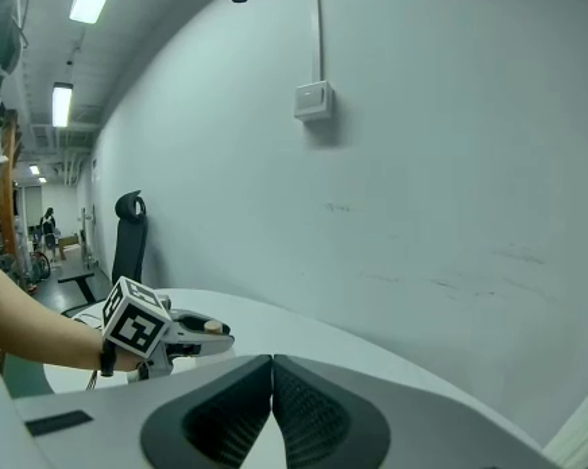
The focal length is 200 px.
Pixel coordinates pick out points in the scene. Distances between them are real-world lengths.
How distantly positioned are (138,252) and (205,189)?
0.55 metres

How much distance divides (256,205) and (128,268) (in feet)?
2.99

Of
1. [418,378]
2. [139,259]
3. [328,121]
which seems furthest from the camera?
[139,259]

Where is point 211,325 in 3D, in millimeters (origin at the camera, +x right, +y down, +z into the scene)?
(-139, 151, 304)

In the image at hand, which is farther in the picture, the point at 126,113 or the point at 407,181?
the point at 126,113

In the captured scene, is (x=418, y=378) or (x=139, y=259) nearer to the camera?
(x=418, y=378)

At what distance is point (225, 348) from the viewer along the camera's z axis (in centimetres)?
29.0

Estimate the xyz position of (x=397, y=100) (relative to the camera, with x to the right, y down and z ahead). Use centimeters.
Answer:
(22.2, -29.1, 38.4)

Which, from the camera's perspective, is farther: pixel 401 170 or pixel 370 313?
pixel 370 313

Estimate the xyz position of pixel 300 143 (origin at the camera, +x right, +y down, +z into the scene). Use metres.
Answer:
(0.017, -0.239, 0.520)

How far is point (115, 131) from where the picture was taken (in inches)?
64.13

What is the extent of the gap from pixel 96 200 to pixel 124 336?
12.809ft

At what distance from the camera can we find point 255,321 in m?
0.52

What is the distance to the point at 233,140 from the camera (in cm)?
64.7

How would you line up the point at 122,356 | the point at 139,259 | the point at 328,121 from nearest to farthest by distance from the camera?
1. the point at 122,356
2. the point at 328,121
3. the point at 139,259

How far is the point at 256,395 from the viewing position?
79 mm

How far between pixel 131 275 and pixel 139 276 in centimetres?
4.7

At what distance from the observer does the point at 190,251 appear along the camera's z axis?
85.4 centimetres

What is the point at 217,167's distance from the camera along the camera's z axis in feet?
2.30

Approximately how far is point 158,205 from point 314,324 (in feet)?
3.42

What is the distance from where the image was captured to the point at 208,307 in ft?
1.87

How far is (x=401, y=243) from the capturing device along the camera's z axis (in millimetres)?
408

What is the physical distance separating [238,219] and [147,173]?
0.91m
